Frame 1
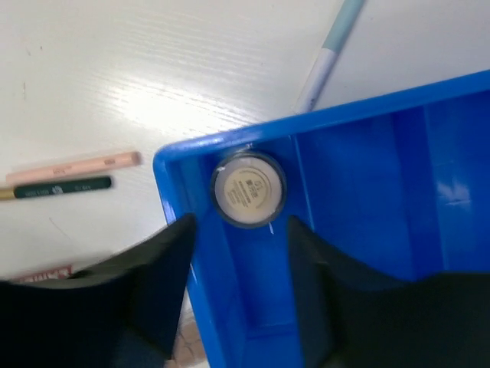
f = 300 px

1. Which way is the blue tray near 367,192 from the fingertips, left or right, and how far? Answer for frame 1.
10.5 centimeters right.
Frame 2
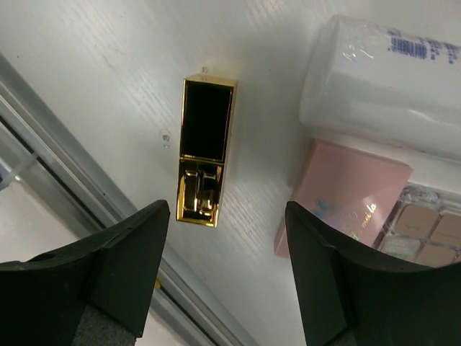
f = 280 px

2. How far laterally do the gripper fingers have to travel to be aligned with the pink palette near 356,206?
7.1 centimeters right.
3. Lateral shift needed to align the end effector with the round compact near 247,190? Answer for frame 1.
0.2 centimeters right.
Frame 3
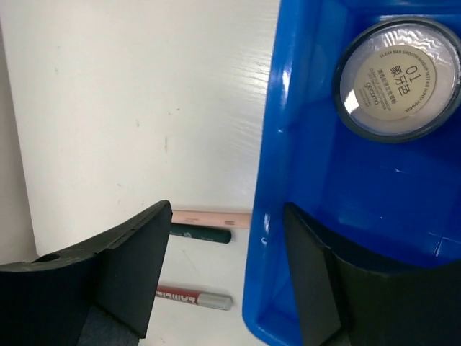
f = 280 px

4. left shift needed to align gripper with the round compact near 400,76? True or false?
False.
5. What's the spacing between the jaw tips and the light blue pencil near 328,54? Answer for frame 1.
About 16.6 centimeters.
